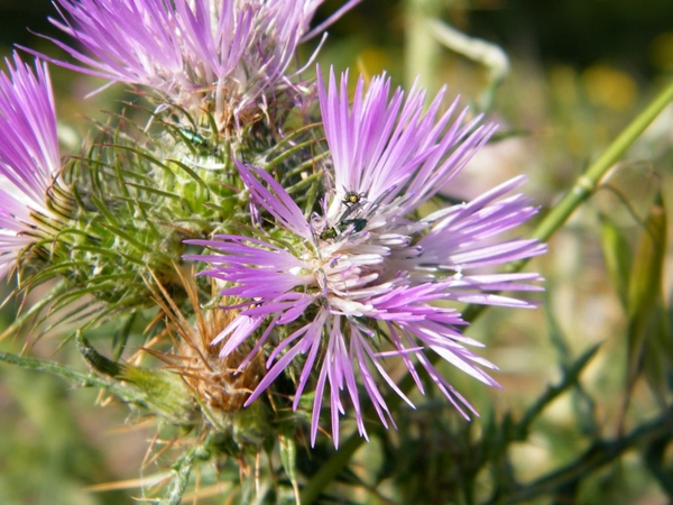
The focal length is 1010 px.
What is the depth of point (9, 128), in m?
0.123
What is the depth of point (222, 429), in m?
0.126
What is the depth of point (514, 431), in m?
0.154
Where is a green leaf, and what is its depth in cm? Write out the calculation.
Pixel: (650, 303)
Edges: (652, 386), (658, 193)
Size in the image = sqrt((658 - 652)**2 + (386 - 193)**2) = 193 px
Real size ~ 3.0 cm
Depth = focal length * real size / size in the image = 1010 * 3.0 / 193 = 15.7 cm
